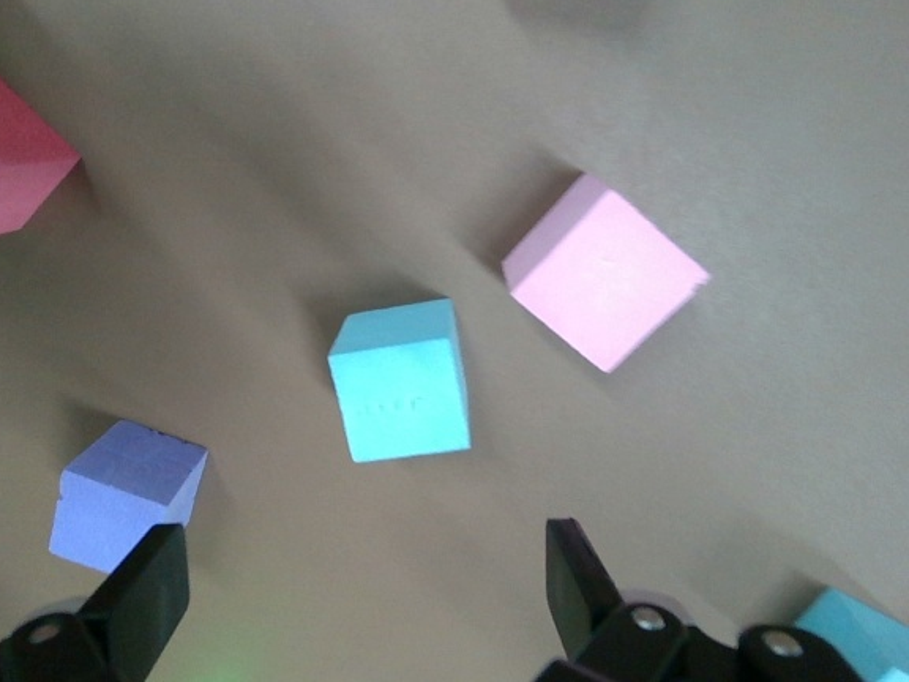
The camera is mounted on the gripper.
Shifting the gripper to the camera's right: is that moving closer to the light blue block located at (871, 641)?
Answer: Yes.
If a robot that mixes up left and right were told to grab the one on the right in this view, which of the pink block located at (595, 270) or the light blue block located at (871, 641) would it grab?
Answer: The pink block.
